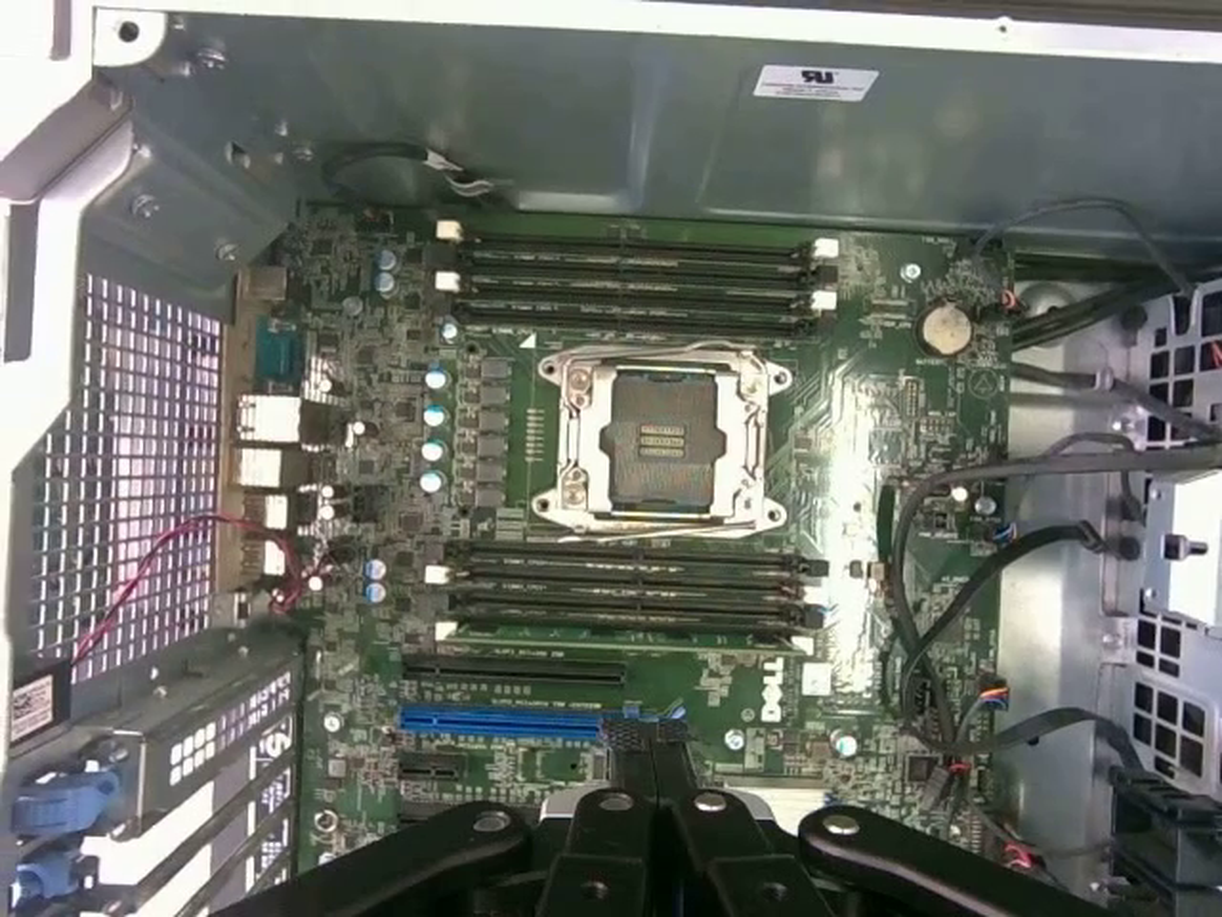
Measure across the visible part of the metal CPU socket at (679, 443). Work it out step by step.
Actual span ≈ 8.4 cm
Edges: (561, 438), (765, 447)
Span in the image = √((765 − 561)² + (447 − 438)²) = 204 px
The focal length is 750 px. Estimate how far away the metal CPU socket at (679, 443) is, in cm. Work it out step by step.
Distance = focal length × actual span / span in the image = 750 × 8.4 / 204 = 30.9 cm
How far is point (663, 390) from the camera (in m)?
0.311
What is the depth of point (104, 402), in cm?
21.1
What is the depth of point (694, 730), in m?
0.314
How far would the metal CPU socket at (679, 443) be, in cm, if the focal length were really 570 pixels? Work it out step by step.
Distance = focal length × actual span / span in the image = 570 × 8.4 / 204 = 23.5 cm
